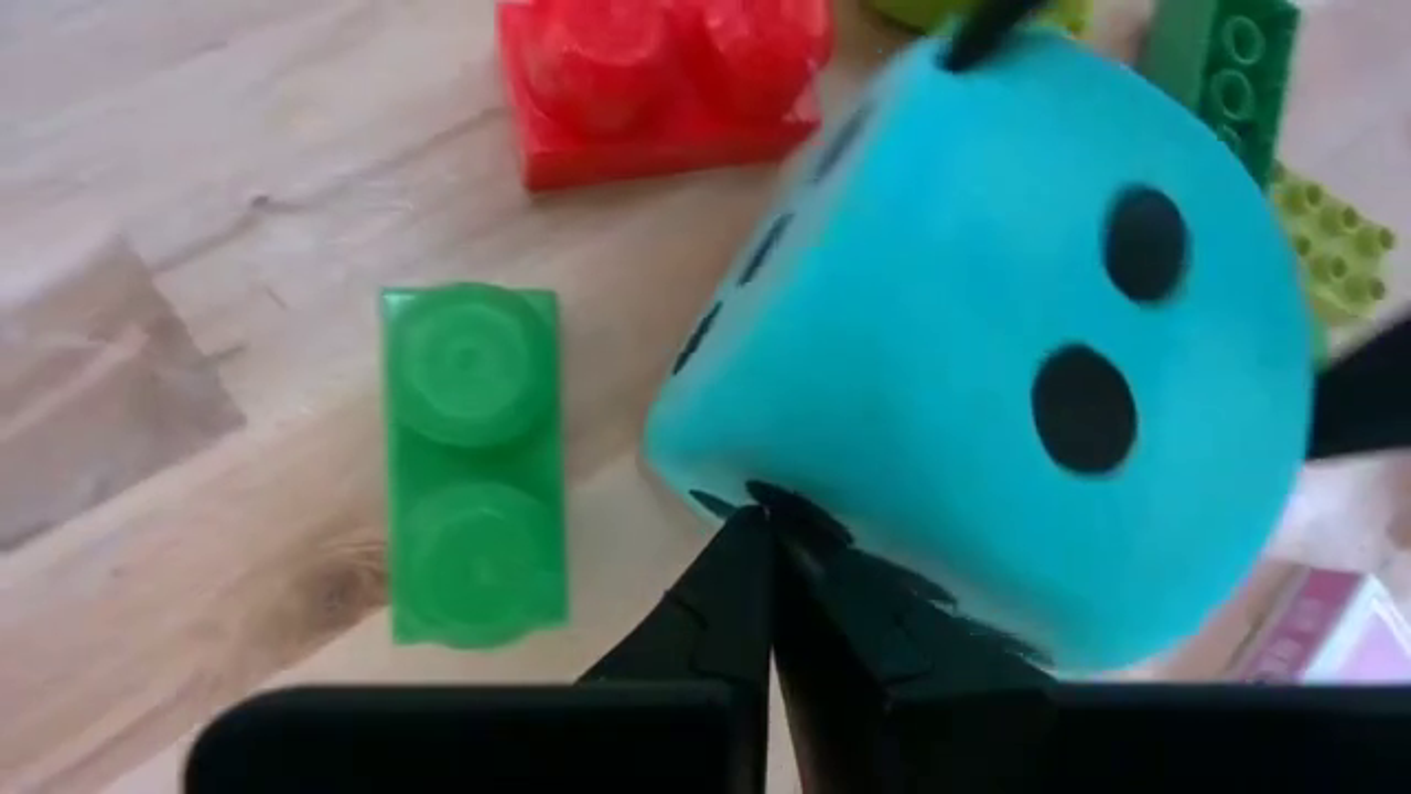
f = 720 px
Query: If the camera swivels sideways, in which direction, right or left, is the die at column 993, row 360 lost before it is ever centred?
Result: left
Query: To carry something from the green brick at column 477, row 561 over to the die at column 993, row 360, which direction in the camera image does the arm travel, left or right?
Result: right
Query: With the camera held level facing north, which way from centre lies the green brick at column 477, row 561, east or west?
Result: west
